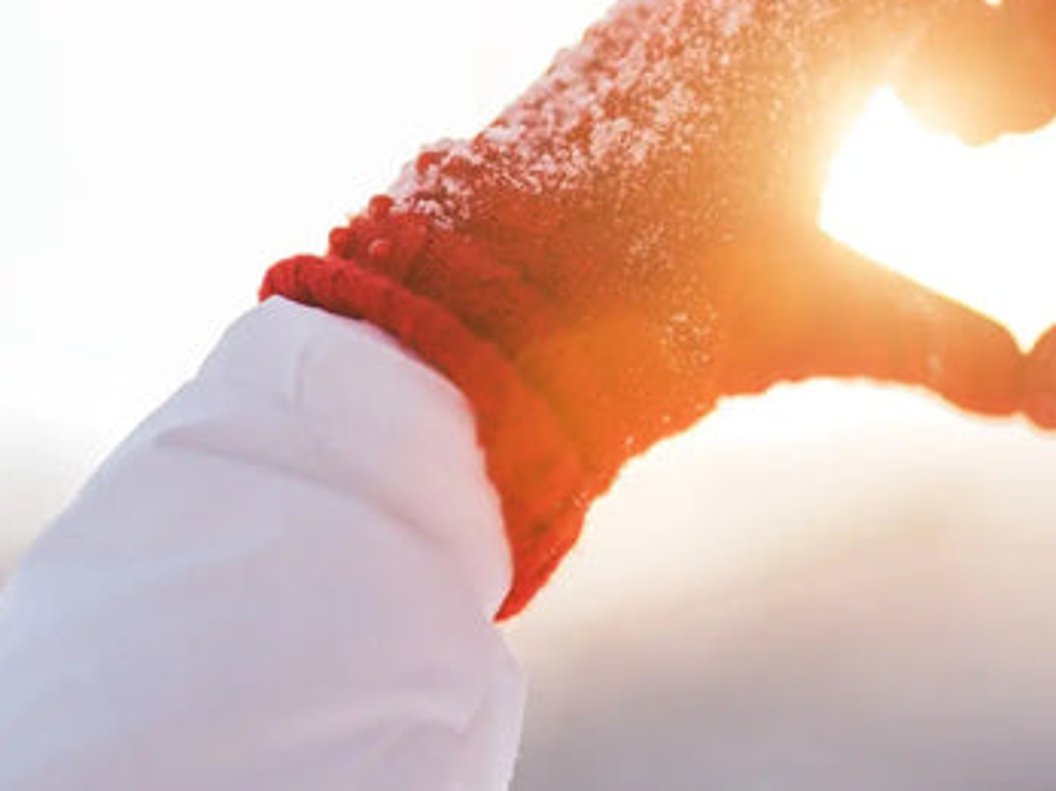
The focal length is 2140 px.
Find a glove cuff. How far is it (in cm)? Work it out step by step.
Location: (470, 357)
Edge pixels: (360, 217), (576, 536)
Size in pixels = √((576 − 360)² + (536 − 217)²) = 385 px
True size ≈ 9.5 cm
Distance from the camera = focal length × true size / size in pixels = 2140 × 9.5 / 385 = 52.8 cm
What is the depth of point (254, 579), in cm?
46.4
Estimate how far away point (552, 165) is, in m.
0.546
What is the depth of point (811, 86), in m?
0.572
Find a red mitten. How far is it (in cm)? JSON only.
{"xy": [667, 223], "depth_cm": 55.7}
